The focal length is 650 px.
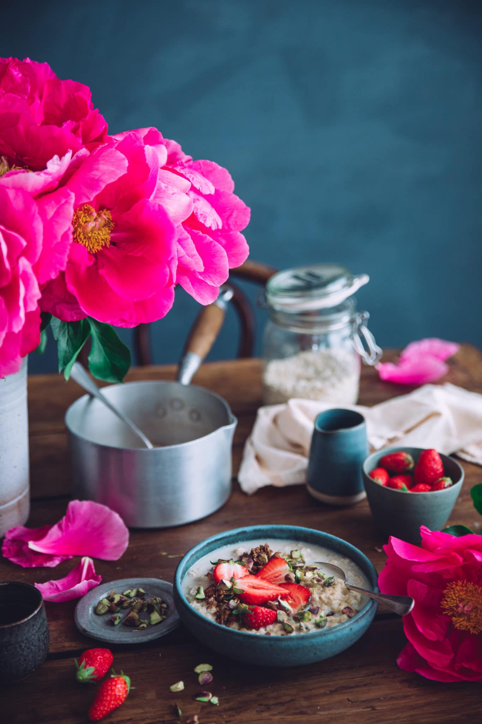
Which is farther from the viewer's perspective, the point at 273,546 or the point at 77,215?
the point at 273,546

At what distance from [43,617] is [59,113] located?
452 millimetres

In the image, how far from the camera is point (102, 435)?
96 centimetres

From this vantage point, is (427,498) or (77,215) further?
(427,498)

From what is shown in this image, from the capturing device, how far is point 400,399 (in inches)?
43.6

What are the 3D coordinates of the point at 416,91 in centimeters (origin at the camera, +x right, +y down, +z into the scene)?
(64, -98, 237)

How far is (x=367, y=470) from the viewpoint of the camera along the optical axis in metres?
0.84

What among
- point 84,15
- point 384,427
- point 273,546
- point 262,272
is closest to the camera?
point 273,546

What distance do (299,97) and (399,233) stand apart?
642 millimetres

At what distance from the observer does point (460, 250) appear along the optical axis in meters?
2.62

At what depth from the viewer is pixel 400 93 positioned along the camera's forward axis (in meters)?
2.37

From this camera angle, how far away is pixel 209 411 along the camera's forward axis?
96 cm

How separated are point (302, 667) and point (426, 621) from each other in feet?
0.41

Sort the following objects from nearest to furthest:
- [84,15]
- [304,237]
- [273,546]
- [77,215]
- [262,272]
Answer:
[77,215] < [273,546] < [262,272] < [84,15] < [304,237]

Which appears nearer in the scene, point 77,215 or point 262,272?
point 77,215

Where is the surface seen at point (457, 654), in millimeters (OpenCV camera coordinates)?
(195, 264, 590)

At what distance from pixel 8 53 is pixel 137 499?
1845mm

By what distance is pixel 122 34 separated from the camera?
2.12 m

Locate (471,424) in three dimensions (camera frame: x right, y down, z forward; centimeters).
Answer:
(38, 10, 107)

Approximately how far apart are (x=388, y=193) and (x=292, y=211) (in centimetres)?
38

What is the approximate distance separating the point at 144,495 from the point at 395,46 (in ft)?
6.85

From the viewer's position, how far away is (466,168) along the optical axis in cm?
252

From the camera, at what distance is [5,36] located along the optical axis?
206 cm
